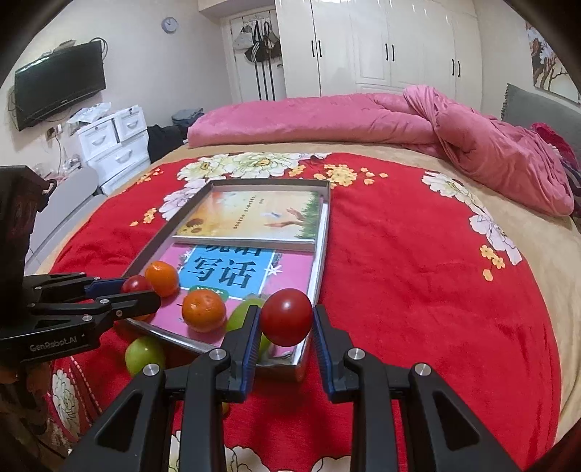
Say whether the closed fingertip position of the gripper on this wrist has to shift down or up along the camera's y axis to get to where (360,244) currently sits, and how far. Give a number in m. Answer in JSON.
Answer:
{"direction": "up", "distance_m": 0.049}

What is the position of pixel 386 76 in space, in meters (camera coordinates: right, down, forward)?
(1.068, -1.943, 1.676)

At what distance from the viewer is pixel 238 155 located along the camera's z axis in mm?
521

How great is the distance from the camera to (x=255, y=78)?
2.478m

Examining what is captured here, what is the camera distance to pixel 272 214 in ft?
1.054

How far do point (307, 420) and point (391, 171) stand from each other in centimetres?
44.0

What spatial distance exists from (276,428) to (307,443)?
26 mm

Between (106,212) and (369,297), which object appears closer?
(369,297)

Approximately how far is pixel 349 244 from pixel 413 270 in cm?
8.5

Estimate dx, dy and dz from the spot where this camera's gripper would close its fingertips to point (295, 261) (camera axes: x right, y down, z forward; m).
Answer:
(0.006, -0.027, 0.127)

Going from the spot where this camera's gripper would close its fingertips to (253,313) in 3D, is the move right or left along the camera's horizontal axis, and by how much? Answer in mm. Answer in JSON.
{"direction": "left", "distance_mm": 18}

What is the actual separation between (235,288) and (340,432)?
0.173 metres

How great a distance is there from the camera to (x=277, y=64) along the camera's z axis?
7.418ft

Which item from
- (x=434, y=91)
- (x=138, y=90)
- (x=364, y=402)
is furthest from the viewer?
(x=138, y=90)

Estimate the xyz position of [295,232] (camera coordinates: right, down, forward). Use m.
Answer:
(0.009, -0.027, 0.278)

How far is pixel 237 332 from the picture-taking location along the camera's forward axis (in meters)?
0.090

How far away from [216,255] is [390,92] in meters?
2.660

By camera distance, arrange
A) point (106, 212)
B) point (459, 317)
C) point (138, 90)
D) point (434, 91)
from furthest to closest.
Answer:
point (138, 90) → point (434, 91) → point (106, 212) → point (459, 317)

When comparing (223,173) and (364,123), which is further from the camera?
(364,123)

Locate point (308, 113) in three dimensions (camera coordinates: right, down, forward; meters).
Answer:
(0.069, -0.478, 0.644)

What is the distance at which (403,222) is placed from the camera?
28.1 cm

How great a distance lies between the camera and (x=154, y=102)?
149.4 cm

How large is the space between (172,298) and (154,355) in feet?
0.262

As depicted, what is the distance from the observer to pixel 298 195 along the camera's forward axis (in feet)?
1.165

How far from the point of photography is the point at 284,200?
1.143 feet

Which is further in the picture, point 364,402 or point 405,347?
point 405,347

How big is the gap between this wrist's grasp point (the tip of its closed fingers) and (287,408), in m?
0.082
